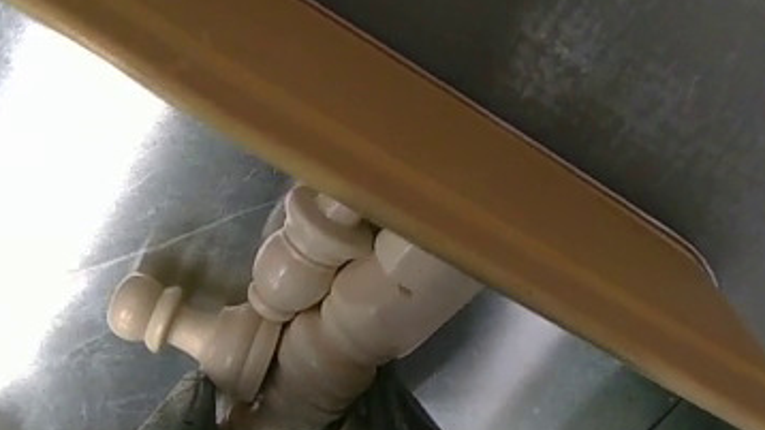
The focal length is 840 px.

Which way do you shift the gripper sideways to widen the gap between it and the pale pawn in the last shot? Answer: right
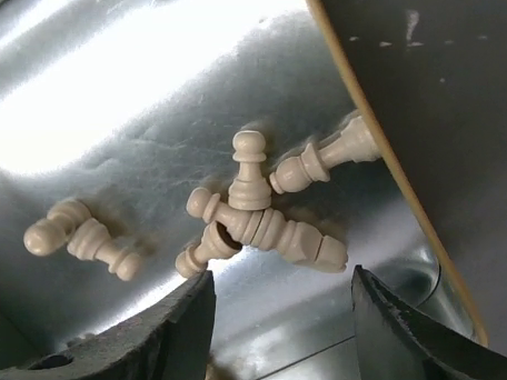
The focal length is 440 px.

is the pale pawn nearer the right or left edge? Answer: left
